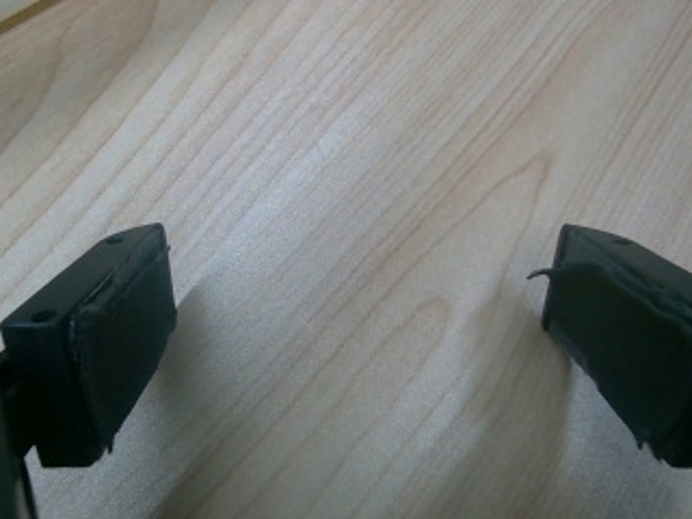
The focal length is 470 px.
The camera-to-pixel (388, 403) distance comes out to nine centimetres.
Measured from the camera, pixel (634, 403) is seven centimetres away.
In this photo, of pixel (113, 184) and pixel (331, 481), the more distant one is pixel (113, 184).
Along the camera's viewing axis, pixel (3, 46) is thirteen centimetres out.
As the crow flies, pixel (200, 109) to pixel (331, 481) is ten centimetres.
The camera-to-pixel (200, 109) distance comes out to twelve centimetres.
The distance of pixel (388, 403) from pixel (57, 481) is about six centimetres.
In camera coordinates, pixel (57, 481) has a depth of nine centimetres.
